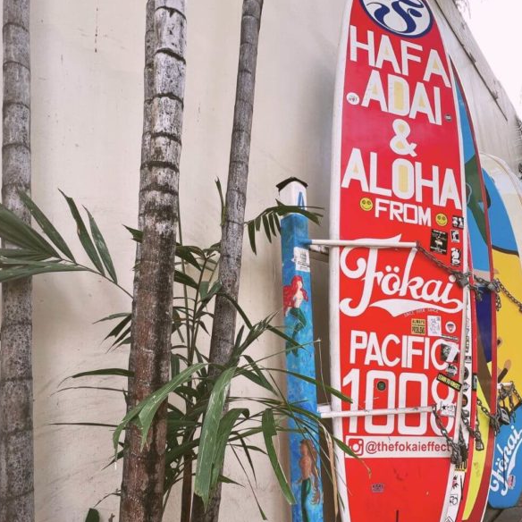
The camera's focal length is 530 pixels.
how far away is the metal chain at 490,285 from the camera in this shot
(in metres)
It's 3.342 m away.
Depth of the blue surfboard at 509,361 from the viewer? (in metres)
The camera is 3.856 m from the blue surfboard at 509,361.
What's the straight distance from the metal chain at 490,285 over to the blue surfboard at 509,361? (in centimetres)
Approximately 82.1 cm.
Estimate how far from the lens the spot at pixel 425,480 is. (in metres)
2.770 m, roughly.
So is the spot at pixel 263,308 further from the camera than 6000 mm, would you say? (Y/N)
N
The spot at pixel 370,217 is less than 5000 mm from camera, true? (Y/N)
Y
